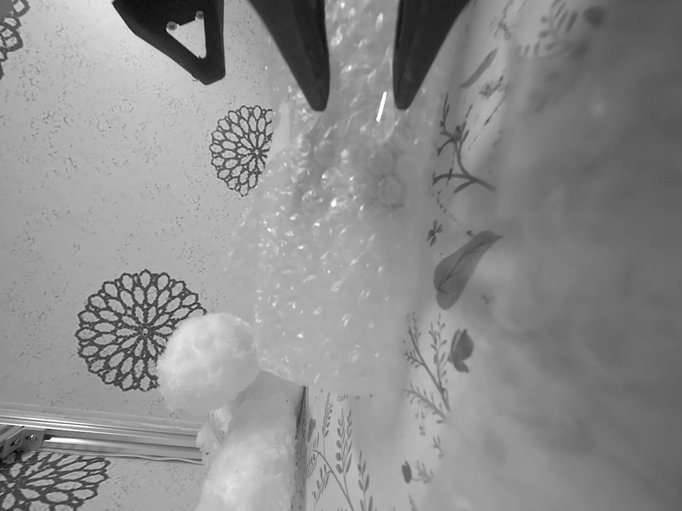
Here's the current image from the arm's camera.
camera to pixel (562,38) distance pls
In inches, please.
Roughly 2.7 in from the viewpoint.
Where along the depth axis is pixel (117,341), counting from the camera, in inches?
21.0 in, roughly.
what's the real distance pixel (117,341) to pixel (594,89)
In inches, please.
About 26.8 in, straight-line.
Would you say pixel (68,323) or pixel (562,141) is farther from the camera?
It's pixel (68,323).
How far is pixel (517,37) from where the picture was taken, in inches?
It's 3.4 in away.
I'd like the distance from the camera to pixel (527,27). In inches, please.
3.2 in.
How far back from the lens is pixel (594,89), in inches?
It's 2.3 in away.
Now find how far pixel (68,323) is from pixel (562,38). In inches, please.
~27.9 in
